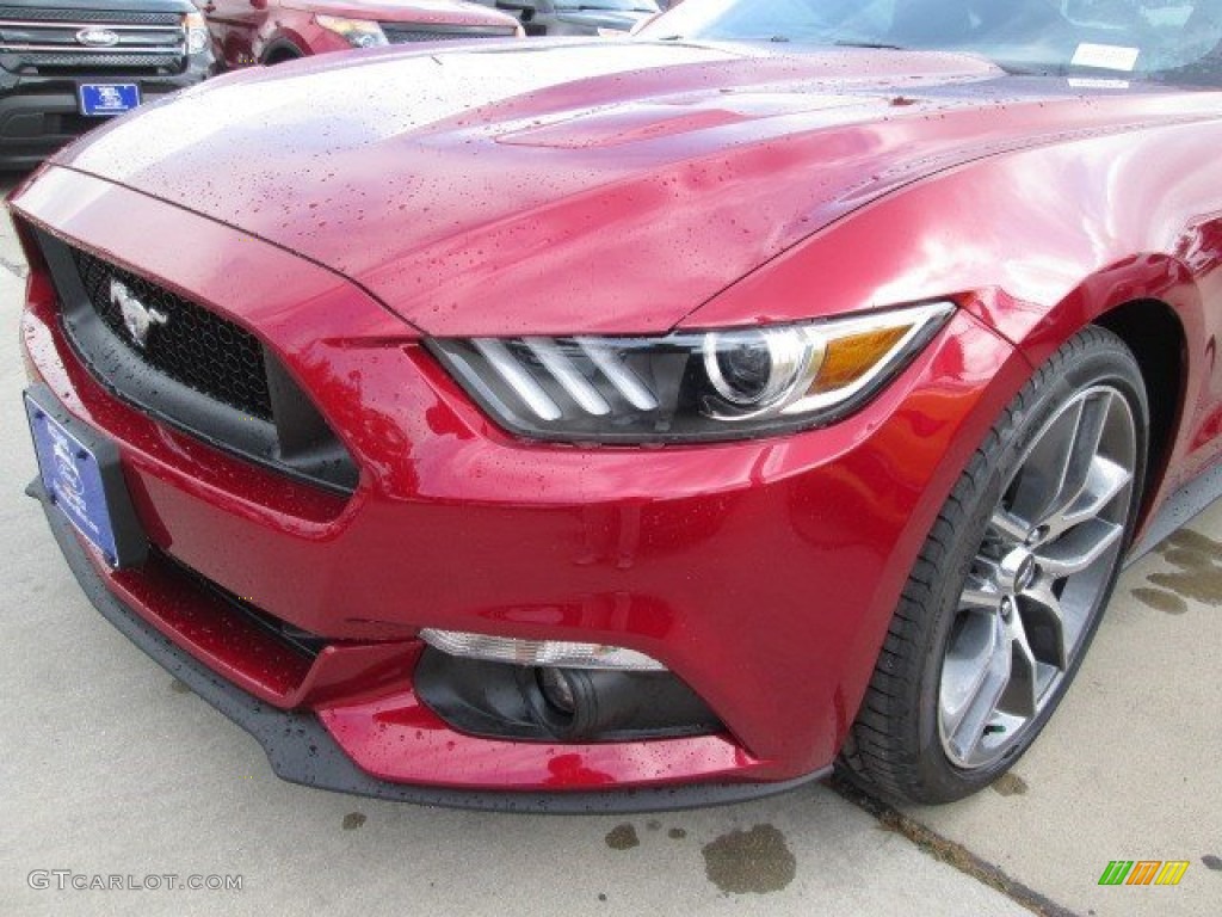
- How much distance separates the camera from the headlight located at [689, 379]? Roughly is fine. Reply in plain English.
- 1.9 metres or so.
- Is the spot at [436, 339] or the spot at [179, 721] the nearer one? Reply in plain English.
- The spot at [436, 339] is closest.
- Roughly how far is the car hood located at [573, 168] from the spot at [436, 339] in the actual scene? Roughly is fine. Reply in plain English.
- Just about 0.3 metres.
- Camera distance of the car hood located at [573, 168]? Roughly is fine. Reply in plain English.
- Somewhere near 2.0 metres.
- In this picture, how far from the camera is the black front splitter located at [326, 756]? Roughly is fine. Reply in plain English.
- Close to 2.0 metres.
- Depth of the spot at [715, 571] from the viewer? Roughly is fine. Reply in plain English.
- 1.8 metres or so.
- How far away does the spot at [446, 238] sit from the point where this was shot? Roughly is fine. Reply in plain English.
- The depth is 1.9 metres.
